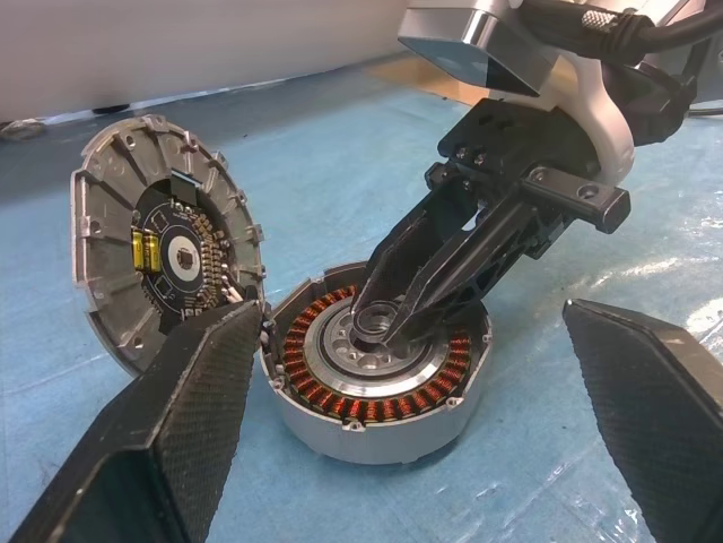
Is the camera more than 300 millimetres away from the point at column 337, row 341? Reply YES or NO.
NO
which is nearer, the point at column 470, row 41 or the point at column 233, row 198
The point at column 470, row 41
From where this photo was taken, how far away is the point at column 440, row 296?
About 163 millimetres
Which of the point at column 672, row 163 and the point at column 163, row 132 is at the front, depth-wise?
The point at column 163, row 132
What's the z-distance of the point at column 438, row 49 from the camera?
About 146 millimetres
